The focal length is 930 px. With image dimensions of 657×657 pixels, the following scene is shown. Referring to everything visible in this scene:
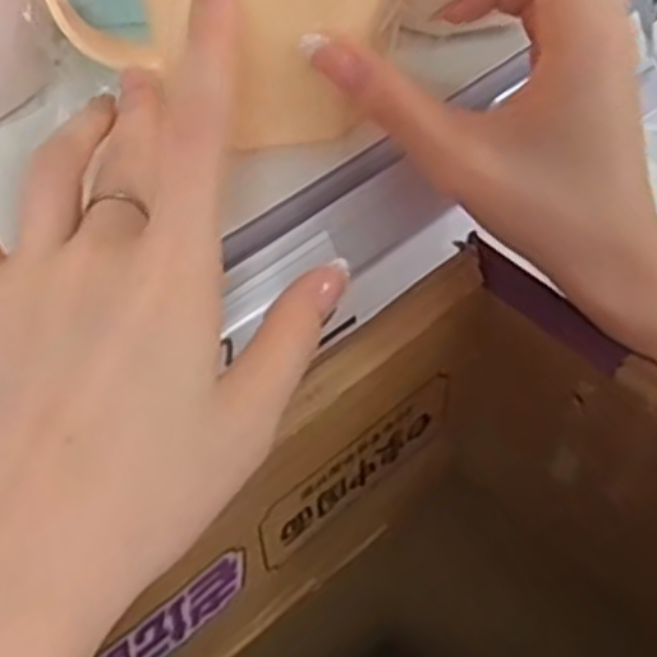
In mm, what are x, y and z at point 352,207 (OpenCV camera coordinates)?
(9, -46, 352)

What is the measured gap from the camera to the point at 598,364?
1.018 ft

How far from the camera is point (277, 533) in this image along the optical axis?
324mm

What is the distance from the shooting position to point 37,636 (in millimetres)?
182

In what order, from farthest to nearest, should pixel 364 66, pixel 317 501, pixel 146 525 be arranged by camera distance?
pixel 317 501 → pixel 364 66 → pixel 146 525

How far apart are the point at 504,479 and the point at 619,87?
169 millimetres

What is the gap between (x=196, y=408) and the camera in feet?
0.701

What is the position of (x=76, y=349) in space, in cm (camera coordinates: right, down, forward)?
(-5.7, 0.5, 20.8)

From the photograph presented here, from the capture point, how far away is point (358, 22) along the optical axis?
11.18 inches

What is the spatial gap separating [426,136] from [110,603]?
15.7cm

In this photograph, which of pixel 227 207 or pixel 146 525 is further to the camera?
pixel 227 207

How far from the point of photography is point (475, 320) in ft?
1.087

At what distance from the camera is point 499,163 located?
271mm

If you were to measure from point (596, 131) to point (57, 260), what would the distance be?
0.157 metres

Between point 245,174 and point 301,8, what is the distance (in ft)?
0.202

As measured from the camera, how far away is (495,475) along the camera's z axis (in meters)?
0.384

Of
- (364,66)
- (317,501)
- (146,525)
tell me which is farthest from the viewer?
(317,501)

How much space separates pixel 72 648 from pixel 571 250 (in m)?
0.177

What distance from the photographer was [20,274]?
221mm

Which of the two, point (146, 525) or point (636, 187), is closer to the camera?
point (146, 525)

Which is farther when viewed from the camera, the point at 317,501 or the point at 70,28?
the point at 317,501

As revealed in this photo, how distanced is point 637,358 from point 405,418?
84mm

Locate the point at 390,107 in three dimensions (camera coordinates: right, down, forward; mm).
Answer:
(18, -67, 276)
